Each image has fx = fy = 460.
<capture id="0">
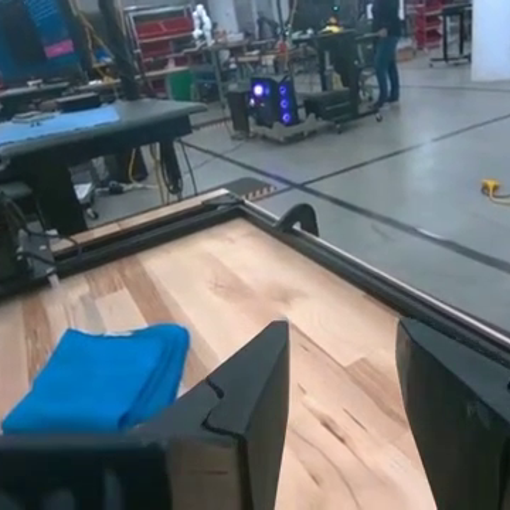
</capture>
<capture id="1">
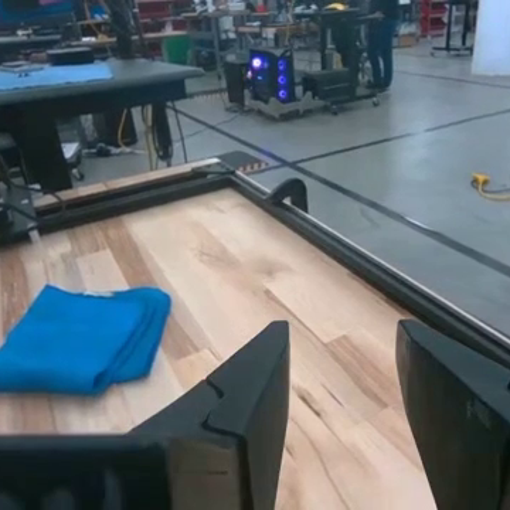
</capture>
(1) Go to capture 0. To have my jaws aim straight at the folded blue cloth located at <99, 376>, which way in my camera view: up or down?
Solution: Down
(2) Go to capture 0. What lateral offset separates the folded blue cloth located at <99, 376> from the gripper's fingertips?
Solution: Left by 0.205 metres
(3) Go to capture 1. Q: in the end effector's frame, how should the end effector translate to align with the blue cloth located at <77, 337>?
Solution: Left by 0.221 metres / down by 0.168 metres
